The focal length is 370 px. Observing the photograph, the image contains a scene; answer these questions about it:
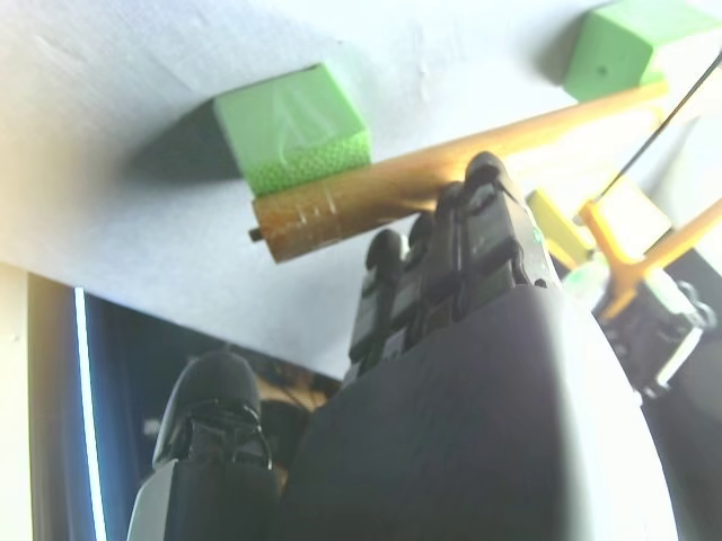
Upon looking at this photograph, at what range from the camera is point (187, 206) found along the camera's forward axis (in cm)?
21.1

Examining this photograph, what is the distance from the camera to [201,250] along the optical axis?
9.57 inches

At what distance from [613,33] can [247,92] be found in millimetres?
203

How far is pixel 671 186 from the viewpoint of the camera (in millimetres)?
499

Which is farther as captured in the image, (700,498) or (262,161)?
(700,498)

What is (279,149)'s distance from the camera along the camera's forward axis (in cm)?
14.8

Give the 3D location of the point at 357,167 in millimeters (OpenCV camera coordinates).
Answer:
(-12, -51, 157)

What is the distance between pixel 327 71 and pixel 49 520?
0.406 metres

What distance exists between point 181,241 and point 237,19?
0.132m

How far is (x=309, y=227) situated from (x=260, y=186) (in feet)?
0.084

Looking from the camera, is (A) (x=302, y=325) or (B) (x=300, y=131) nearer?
(B) (x=300, y=131)

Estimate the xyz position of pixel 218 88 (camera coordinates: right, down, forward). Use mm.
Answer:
(-76, -90, 167)

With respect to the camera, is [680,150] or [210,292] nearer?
[210,292]

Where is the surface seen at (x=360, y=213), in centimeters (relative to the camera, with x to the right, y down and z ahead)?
(-1.0, -3.0, 15.0)

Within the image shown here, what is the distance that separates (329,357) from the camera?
0.471 meters

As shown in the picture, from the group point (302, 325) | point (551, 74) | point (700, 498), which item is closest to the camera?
point (551, 74)

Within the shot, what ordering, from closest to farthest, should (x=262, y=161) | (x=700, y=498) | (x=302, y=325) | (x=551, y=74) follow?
(x=262, y=161) < (x=551, y=74) < (x=302, y=325) < (x=700, y=498)

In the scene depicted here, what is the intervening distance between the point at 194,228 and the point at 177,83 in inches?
3.48

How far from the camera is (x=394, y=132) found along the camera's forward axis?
0.758 feet

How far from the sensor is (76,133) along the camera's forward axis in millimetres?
158

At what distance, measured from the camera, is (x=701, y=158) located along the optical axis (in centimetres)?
44.8

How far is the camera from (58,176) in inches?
6.61

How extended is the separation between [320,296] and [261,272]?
0.078 meters
